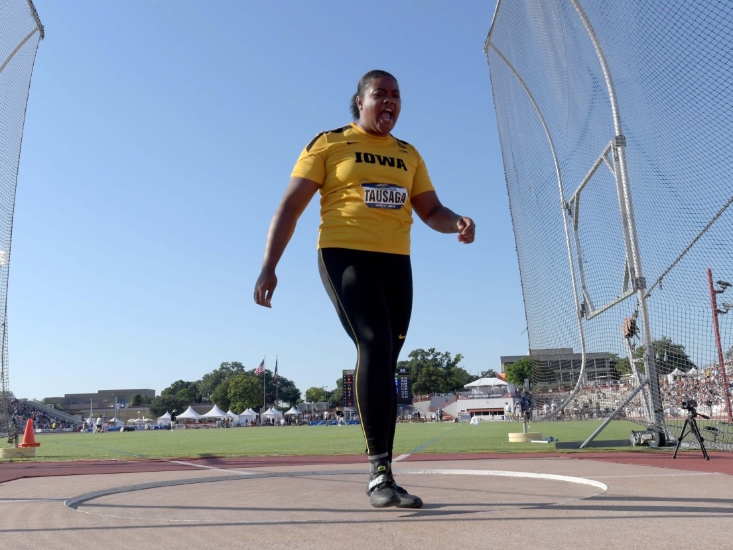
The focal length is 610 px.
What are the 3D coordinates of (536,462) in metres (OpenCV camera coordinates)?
(1.49, 1.64, 5.36)

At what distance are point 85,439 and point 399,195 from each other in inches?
1009

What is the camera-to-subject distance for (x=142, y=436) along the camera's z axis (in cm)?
2838

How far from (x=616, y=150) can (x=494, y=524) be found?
6.34 meters

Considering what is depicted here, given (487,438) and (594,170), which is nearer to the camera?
(594,170)

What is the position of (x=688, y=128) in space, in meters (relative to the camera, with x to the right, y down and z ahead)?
(3.17, -1.44, 6.04)

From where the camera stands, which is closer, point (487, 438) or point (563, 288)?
point (563, 288)

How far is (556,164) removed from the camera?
9421mm

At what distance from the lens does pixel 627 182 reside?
7352 millimetres

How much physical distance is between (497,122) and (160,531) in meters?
11.3

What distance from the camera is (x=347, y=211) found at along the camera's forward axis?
3.00 meters

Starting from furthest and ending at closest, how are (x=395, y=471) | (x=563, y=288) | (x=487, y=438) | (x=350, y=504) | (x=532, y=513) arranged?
(x=487, y=438) > (x=563, y=288) > (x=395, y=471) > (x=350, y=504) > (x=532, y=513)

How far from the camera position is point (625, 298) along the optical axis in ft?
24.3

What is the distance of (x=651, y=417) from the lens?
751 centimetres

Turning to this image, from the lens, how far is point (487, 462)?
567 centimetres

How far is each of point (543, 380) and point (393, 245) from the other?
8767 mm

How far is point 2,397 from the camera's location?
35.5 feet

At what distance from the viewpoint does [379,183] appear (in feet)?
10.00

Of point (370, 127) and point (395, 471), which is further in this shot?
point (395, 471)

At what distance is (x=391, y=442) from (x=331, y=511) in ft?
1.48

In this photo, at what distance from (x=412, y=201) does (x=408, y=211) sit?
1.16ft

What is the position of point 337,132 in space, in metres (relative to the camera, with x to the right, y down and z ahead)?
(-0.15, -0.74, 3.17)

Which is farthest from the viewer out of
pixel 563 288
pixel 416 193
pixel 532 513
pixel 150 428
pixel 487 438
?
pixel 150 428
